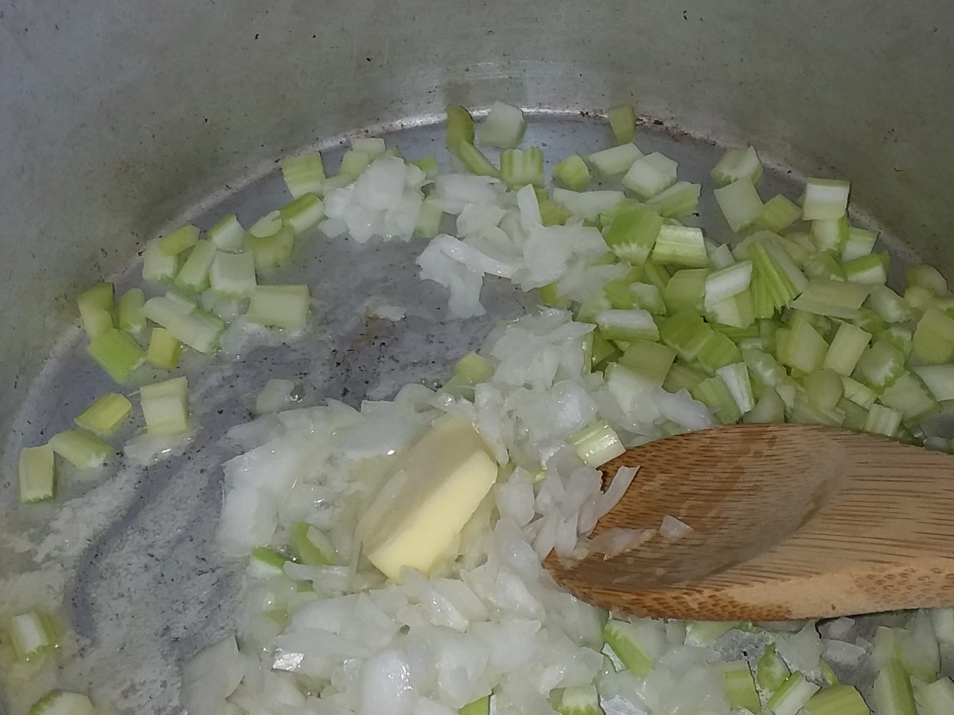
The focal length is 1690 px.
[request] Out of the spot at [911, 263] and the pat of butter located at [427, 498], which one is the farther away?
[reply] the spot at [911, 263]
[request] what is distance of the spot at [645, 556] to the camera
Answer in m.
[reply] 0.331 metres
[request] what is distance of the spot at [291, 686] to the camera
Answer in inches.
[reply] 12.9 inches
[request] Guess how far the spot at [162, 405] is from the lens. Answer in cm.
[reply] 36.9 centimetres
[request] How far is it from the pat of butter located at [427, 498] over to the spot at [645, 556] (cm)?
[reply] 4.4 centimetres
